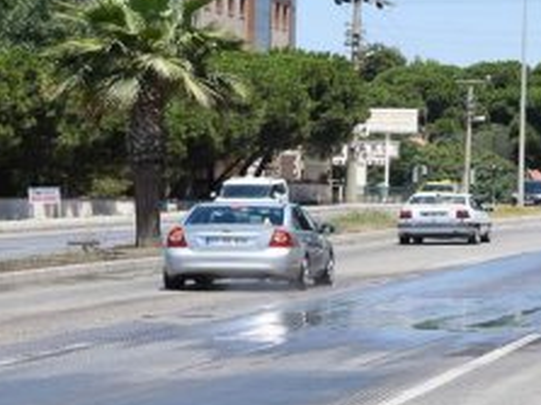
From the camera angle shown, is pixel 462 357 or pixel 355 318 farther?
pixel 355 318

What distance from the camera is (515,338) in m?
24.2

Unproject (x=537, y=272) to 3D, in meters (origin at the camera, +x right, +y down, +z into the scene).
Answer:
(4.88, 1.29, 41.42)

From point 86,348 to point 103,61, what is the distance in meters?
24.0

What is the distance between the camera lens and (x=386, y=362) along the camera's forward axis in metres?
20.8

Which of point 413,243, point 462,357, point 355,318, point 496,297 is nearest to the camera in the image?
point 462,357

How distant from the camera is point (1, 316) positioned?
2770cm

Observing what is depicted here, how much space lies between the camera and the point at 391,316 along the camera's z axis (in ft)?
91.2

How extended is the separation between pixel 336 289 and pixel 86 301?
4.98 meters

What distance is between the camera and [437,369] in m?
20.0

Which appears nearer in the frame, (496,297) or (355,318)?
(355,318)

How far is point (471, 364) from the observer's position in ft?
67.5

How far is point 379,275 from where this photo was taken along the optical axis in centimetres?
3968

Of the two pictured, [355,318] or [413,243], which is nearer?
[355,318]

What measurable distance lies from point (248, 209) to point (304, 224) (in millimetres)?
1261

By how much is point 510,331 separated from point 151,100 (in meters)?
21.9

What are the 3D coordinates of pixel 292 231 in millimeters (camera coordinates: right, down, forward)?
(330, 441, 34262)

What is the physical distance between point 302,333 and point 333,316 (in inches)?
119

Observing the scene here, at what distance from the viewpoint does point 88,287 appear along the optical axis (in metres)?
35.5

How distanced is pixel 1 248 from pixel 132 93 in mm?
9171

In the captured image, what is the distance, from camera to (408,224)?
5868 cm

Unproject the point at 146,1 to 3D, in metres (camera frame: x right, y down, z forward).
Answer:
(-2.50, -4.06, 45.73)

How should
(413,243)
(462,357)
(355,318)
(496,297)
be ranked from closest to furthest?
(462,357), (355,318), (496,297), (413,243)
